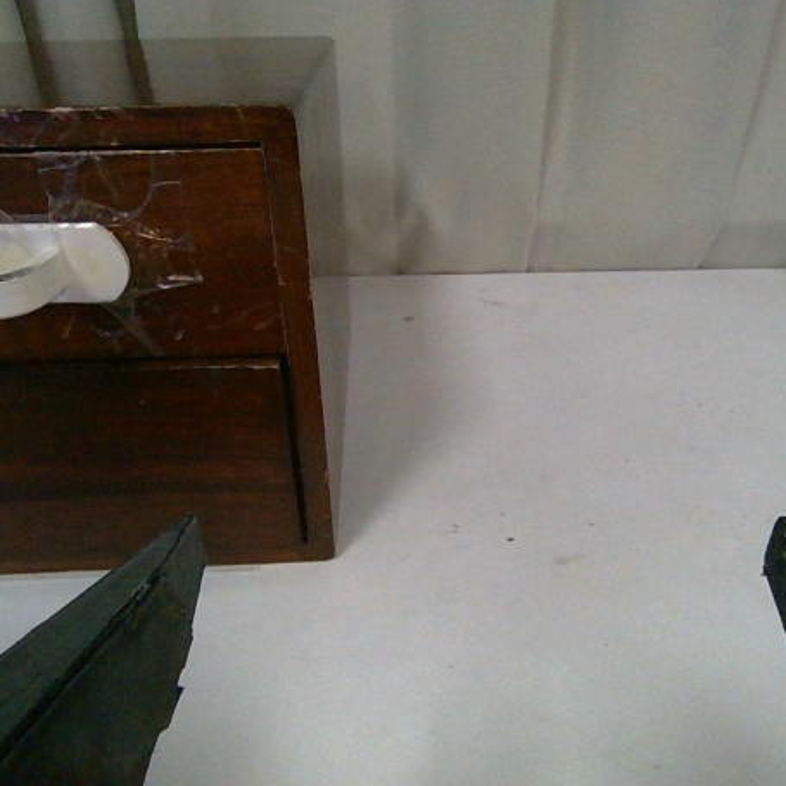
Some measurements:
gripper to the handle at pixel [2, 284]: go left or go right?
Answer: Left, that's it.
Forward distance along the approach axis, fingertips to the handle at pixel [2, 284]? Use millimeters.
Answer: Something like 127 millimeters.
